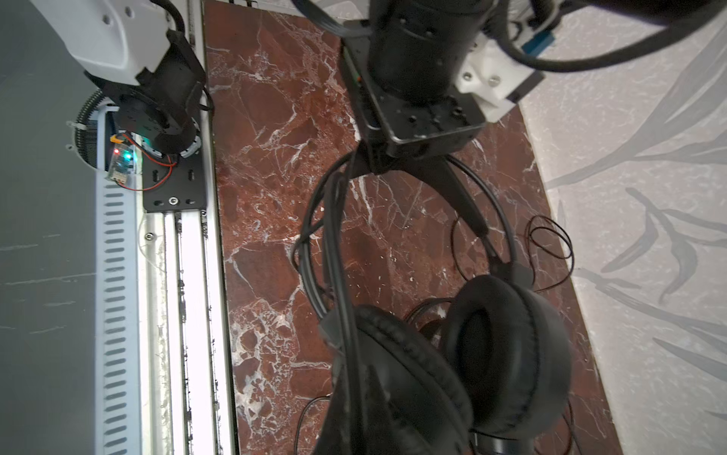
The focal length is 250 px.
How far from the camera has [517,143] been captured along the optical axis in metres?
0.622

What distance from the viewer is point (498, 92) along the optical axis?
0.185 m

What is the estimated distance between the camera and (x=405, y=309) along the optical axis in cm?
43.0

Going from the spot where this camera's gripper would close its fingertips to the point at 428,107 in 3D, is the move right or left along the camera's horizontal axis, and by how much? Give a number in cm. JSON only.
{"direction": "right", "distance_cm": 4.7}

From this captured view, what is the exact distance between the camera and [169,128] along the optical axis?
0.272 meters

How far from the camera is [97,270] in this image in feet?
0.993

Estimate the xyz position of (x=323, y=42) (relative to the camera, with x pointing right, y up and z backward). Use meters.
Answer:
(-0.057, 0.334, -0.488)

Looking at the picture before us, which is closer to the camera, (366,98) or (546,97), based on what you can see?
(366,98)

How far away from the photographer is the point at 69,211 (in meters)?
0.305

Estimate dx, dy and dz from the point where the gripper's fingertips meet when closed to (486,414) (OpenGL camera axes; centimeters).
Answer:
(8.4, -5.7, -6.5)

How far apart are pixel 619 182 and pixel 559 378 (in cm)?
58.9

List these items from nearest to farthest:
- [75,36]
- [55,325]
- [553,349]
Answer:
1. [553,349]
2. [75,36]
3. [55,325]

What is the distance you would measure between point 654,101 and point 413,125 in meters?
0.634

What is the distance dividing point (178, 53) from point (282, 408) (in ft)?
1.305

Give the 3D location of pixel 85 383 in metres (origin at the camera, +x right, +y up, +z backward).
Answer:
(-0.293, -0.158, -0.279)

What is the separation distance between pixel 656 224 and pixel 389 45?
0.661 m

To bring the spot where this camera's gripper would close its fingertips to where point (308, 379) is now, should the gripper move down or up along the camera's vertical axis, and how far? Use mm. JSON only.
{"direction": "down", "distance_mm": 145}

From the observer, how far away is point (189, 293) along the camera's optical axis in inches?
13.07

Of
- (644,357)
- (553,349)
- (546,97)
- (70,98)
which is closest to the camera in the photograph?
(553,349)

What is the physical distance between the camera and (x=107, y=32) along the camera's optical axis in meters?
0.191

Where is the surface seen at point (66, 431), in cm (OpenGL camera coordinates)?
(-30.1, -19.8, -26.7)

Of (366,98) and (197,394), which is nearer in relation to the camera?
(366,98)

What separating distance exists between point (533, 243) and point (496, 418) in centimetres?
52.4

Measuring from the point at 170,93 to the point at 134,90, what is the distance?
2.6 centimetres

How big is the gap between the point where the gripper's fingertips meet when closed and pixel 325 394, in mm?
317

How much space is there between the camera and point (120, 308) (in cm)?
30.3
